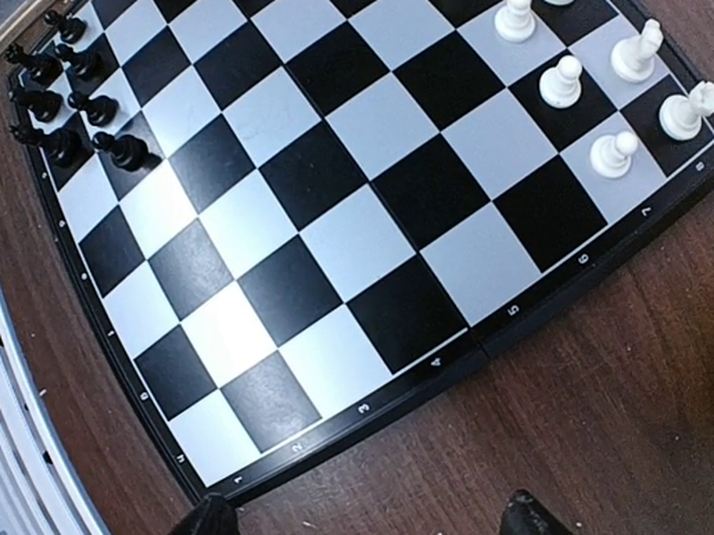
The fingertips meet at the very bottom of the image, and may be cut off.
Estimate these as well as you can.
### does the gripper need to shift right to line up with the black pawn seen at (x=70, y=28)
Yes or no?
no

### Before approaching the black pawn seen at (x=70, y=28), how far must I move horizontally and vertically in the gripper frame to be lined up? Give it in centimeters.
left 16.0, then up 12.6

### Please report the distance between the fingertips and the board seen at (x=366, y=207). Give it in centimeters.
11.0

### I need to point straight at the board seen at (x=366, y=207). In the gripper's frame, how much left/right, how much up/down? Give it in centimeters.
right 0.1, then up 3.8

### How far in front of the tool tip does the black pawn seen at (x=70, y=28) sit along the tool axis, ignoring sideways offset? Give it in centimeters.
17.3

